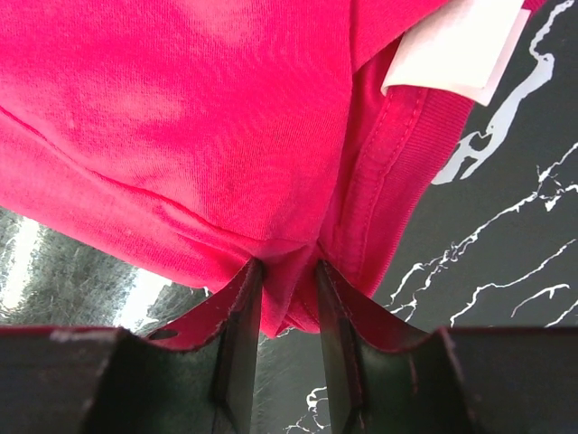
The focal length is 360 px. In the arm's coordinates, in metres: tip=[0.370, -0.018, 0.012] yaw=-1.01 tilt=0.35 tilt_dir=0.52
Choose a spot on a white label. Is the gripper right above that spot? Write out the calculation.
White label: at (458, 50)
Spot straight below the gripper: (288, 266)
Gap right in the picture ≈ 0.044 m
Gap up in the picture ≈ 0.085 m
Picture right, in the arm's axes = (cos(yaw), sin(yaw)) = (cos(-1.01), sin(-1.01)) = (0.532, -0.847)
Picture up, in the arm's axes = (-sin(yaw), cos(yaw)) = (0.847, 0.532)
Move = gap right × picture right + gap up × picture up = 0.044 × (0.532, -0.847) + 0.085 × (0.847, 0.532) = (0.095, 0.008) m
New position = tip + move = (0.370, -0.018) + (0.095, 0.008) = (0.465, -0.010) m
Length of the move = √(0.095² + 0.008²) = 0.095 m
Lined up (within 0.02 m)? 0.095 ≥ 0.02, so no
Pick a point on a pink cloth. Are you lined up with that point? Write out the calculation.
Pink cloth: at (193, 137)
Spot straight below the gripper: (288, 266)
Gap right in the picture ≈ -0.029 m
Gap up in the picture ≈ 0.059 m
Picture right, in the arm's axes = (cos(yaw), sin(yaw)) = (cos(-1.01), sin(-1.01)) = (0.532, -0.847)
Picture up, in the arm's axes = (-sin(yaw), cos(yaw)) = (0.847, 0.532)
Move = gap right × picture right + gap up × picture up = -0.029 × (0.532, -0.847) + 0.059 × (0.847, 0.532) = (0.035, 0.056) m
New position = tip + move = (0.370, -0.018) + (0.035, 0.056) = (0.405, 0.038) m
Length of the move = √(0.035² + 0.056²) = 0.066 m
Lined up (within 0.02 m)? 0.066 ≥ 0.02, so no
